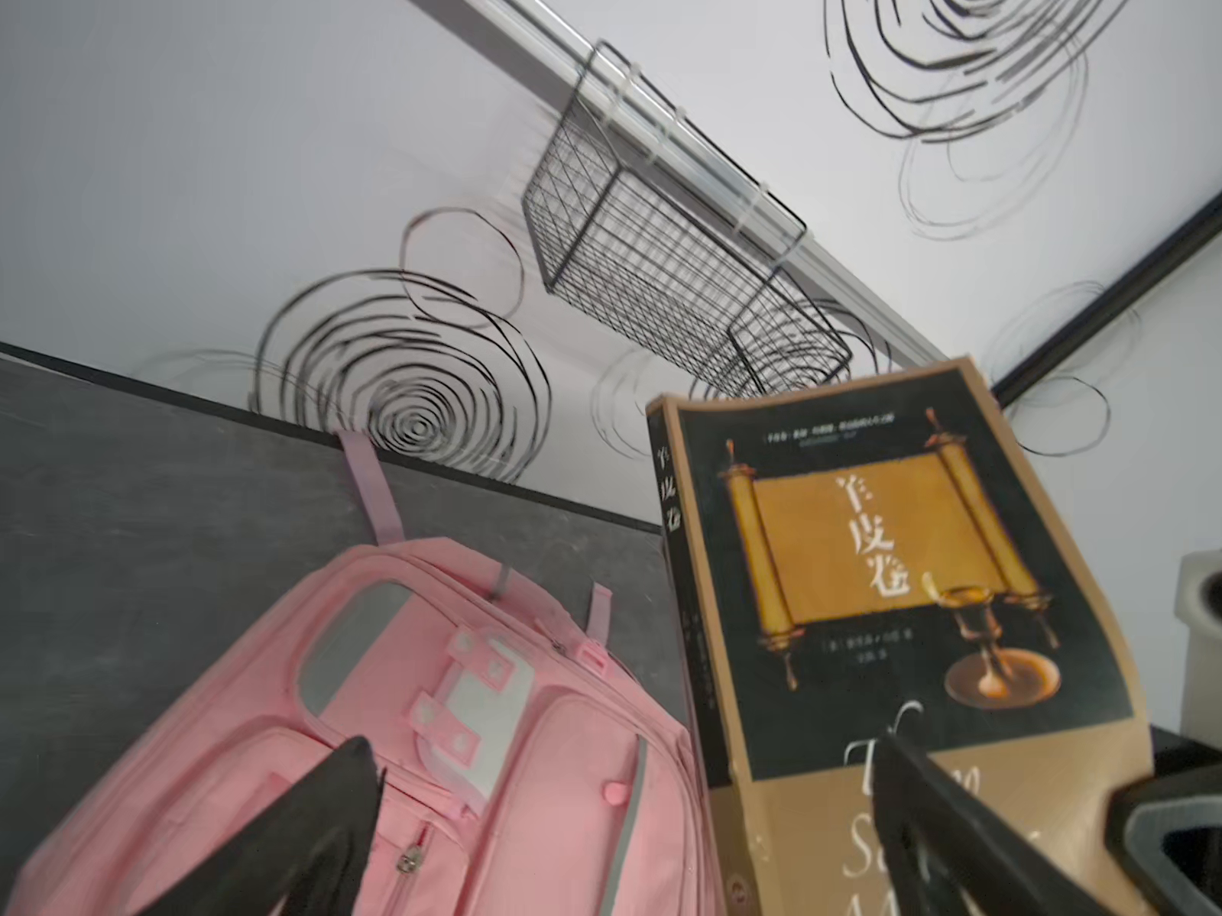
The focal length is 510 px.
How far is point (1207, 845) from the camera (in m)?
0.180
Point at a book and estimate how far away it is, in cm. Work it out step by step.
Location: (889, 597)
Endpoints: (690, 685), (1117, 623)
Span in pixels = sqrt((1117 - 690)**2 + (685 - 623)**2) = 431 px
Real span ~ 14.8 cm
Distance = focal length * real span / span in pixels = 510 * 14.8 / 431 = 17.5 cm
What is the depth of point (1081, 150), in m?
0.569
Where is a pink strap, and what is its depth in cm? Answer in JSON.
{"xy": [375, 494], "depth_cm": 53.3}
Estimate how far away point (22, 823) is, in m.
0.272
